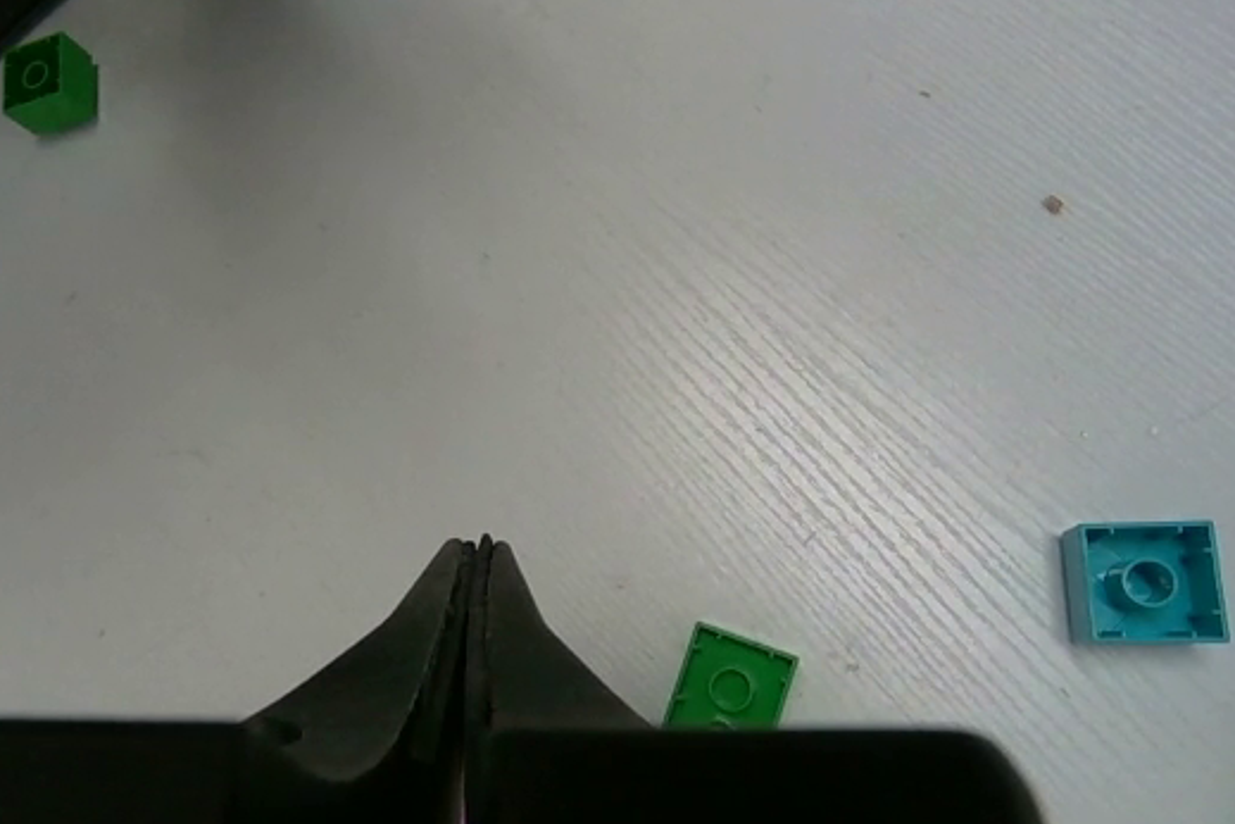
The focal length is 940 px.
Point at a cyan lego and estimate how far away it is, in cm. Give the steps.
Location: (1143, 577)
Edge pixels: (1145, 522), (1145, 644)
Apparent span = 644 - 522 = 122 px
Real span ≈ 3.4 cm
Distance from the camera = focal length × real span / apparent span = 940 × 3.4 / 122 = 26.2 cm
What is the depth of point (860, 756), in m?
0.032
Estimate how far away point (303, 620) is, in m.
0.337
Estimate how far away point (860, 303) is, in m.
0.301
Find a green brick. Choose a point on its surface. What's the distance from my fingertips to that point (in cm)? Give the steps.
Where the fingertips would meet: pixel (477, 563), depth ≈ 14.9 cm
Green brick: pixel (736, 682), depth ≈ 28.2 cm
Forward = object depth - fingertip depth = 28.2 - 14.9 = 13.3 cm
Right of the fingertips ≈ 7.3 cm
Down from the fingertips ≈ 5.1 cm
Total distance = √(forward² + right² + down²) = √(13.3² + 7.3² + 5.1²) = 16.0 cm
